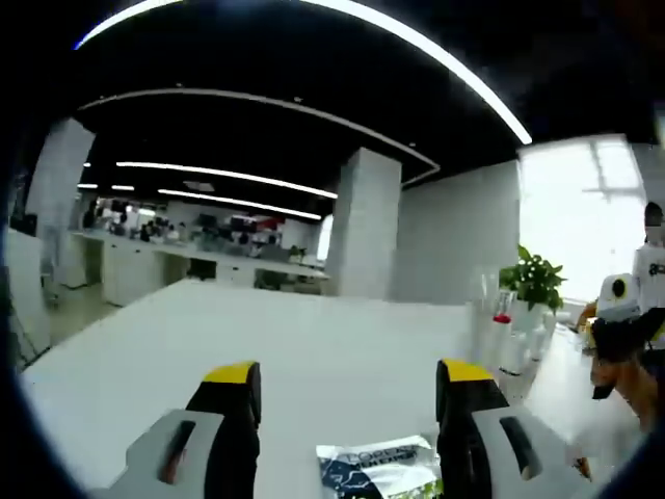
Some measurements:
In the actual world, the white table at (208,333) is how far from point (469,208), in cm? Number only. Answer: 309
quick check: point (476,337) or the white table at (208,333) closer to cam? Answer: point (476,337)
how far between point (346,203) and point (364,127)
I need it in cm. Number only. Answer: 106
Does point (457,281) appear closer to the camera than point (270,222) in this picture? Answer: Yep.
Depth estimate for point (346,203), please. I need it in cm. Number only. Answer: 292
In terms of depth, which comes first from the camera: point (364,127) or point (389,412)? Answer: point (389,412)
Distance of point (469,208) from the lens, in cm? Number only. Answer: 258
